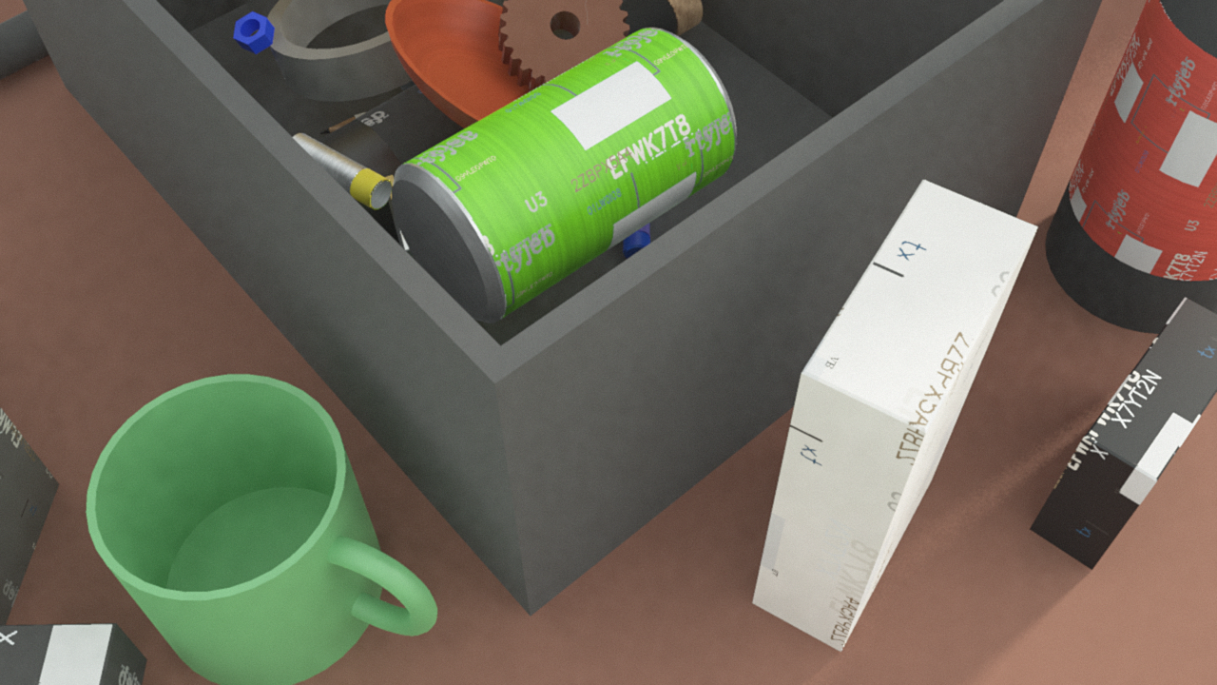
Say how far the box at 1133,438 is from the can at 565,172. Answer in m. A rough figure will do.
0.23
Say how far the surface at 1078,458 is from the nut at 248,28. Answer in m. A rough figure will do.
0.42
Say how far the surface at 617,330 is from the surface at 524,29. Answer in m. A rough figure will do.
0.22
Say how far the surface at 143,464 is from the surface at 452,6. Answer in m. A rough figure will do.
0.25
